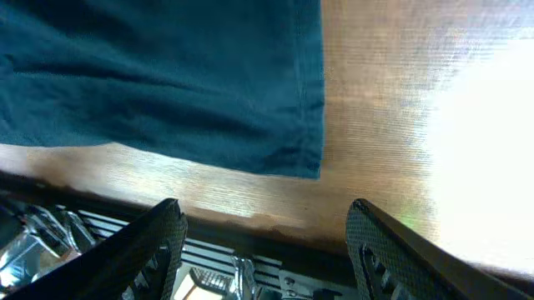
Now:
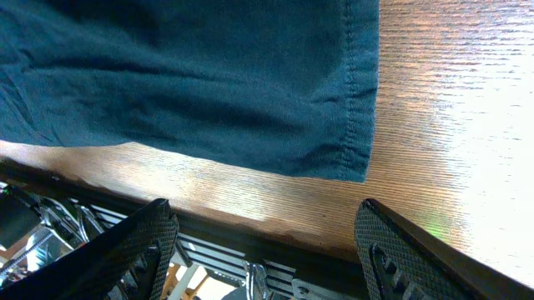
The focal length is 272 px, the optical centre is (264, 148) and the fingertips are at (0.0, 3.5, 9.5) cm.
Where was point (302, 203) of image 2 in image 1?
[287, 197]
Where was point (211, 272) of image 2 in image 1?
[200, 271]
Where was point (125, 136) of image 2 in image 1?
[107, 137]
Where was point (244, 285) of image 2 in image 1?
[233, 282]
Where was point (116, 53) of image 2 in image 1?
[100, 62]
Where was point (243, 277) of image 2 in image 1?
[231, 273]
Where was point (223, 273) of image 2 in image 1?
[211, 272]
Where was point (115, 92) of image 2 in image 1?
[98, 96]
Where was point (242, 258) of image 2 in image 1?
[231, 254]
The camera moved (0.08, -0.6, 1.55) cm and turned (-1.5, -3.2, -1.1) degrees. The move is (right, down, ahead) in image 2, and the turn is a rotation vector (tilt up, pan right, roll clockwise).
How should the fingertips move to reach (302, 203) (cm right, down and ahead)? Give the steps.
Match in image 1: (287, 197)
Lens distortion: small, but the parallax is too slight for a reliable depth
Estimated depth ≈ 19.4 cm
Right of the camera = (x − centre x) × depth / focal length = (302 − 264) × 19.4 / 272 = 2.7 cm
Down from the camera = (y − centre y) × depth / focal length = (203 − 148) × 19.4 / 272 = 3.9 cm
Offset = (right, down, depth) − fingertips = (2.7, 3.9, 19.4) − (0.0, 3.5, 9.5) = (2.7, 0.4, 9.9) cm
Is that point where the fingertips would close? no
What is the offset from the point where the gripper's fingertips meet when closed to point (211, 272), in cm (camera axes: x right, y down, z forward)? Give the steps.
Match in image 1: (200, 271)
Lens distortion: small, but the parallax is too slight for a reliable depth
Estimated depth ≈ 30.8 cm
Right of the camera = (x − centre x) × depth / focal length = (211 − 264) × 30.8 / 272 = -6.0 cm
Down from the camera = (y − centre y) × depth / focal length = (272 − 148) × 30.8 / 272 = 14.0 cm
Offset = (right, down, depth) − fingertips = (-6.0, 14.0, 30.8) − (0.0, 3.5, 9.5) = (-6.0, 10.5, 21.3) cm
Is that point where the fingertips would close? no
